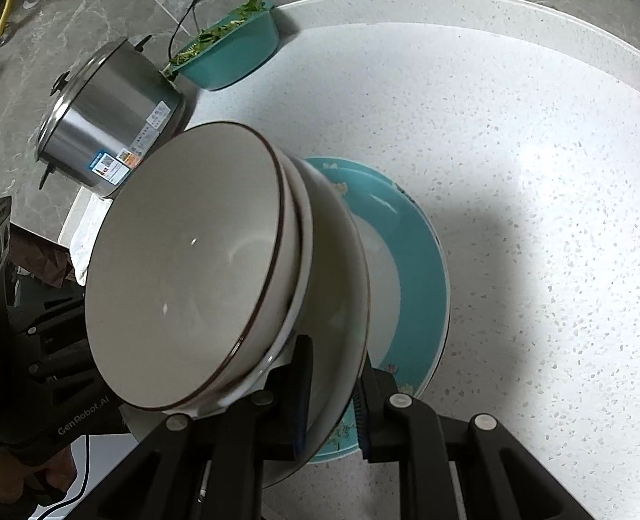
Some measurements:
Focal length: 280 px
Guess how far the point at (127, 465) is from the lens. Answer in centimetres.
4.4 centimetres

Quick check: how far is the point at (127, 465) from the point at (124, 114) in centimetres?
40.9 centimetres

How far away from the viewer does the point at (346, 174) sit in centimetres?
16.3 centimetres

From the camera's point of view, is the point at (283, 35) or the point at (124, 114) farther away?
the point at (283, 35)

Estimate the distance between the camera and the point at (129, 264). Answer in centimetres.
12.5 centimetres

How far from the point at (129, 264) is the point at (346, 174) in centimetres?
13.4 centimetres

